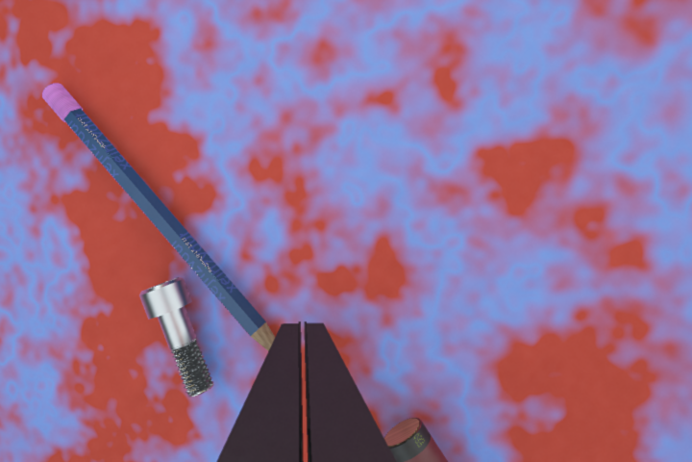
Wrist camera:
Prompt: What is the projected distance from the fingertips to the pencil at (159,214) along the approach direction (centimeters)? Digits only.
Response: 2.7

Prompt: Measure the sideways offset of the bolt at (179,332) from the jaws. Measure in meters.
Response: left: 0.041

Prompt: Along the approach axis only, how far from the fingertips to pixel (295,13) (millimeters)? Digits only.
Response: 40

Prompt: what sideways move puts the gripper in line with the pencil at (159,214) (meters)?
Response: left: 0.048

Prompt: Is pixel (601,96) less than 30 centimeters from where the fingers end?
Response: Yes.

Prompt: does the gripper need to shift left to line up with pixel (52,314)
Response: Yes.

